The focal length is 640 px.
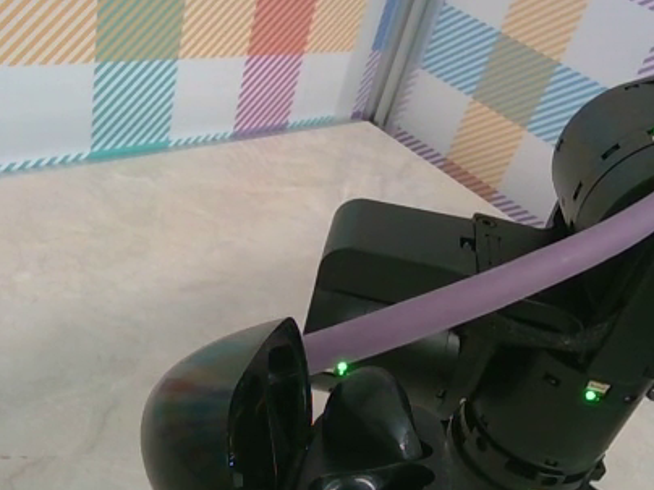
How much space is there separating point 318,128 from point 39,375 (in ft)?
1.641

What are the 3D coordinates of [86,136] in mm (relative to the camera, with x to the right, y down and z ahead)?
(-225, -101, 621)

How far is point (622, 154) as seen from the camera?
17.7 cm

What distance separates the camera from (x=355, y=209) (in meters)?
0.220

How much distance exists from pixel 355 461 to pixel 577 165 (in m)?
0.150

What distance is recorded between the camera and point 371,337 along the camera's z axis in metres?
0.136

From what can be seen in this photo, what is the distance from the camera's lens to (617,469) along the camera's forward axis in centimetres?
45.0

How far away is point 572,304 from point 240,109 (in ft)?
1.980

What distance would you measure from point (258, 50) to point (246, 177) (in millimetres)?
156

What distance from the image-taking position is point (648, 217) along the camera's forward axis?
14.2 centimetres

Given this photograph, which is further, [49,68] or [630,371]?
[49,68]

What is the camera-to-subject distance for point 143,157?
2.072ft

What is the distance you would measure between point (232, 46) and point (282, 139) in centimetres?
11.5

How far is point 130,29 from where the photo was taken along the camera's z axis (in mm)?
597

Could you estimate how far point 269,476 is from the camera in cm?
7.2

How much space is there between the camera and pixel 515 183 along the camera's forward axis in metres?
0.824

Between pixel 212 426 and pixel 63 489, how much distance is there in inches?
12.38

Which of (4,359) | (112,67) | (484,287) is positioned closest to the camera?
(484,287)

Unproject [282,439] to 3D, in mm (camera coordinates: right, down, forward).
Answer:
(-6, 25, 79)

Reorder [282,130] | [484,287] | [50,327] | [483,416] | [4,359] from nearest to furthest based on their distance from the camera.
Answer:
[484,287] < [483,416] < [4,359] < [50,327] < [282,130]

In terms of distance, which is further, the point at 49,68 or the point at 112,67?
the point at 112,67

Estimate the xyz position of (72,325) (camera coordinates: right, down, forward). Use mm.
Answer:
(-169, 54, 428)
